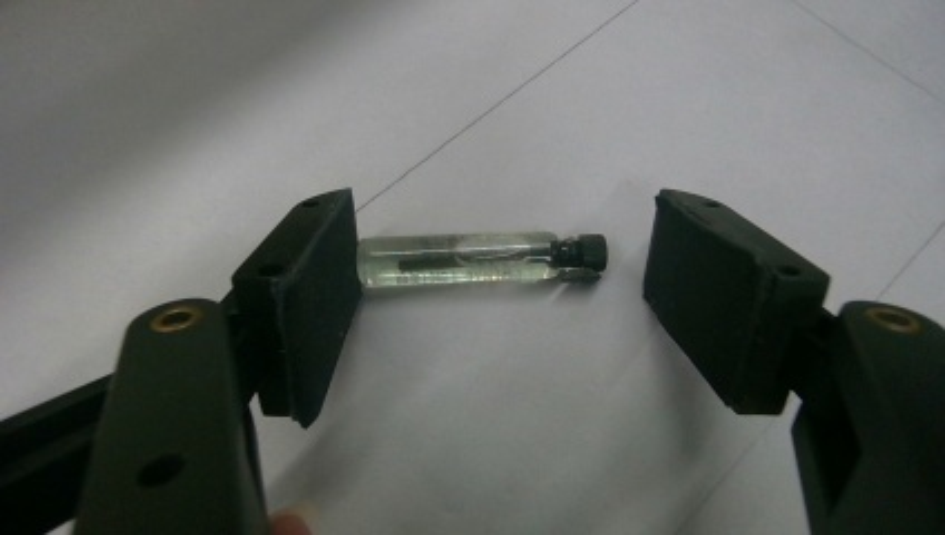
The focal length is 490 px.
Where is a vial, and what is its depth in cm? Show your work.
Location: (522, 257)
Opposite edges: (481, 235), (483, 282)
Span in pixels = √((483 − 481)² + (282 − 235)²) = 47 px
True span ≈ 1.0 cm
Depth = focal length × true span / span in pixels = 490 × 1.0 / 47 = 10.4 cm
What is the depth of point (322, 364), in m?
0.08
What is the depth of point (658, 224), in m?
0.09
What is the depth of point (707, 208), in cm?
8.6
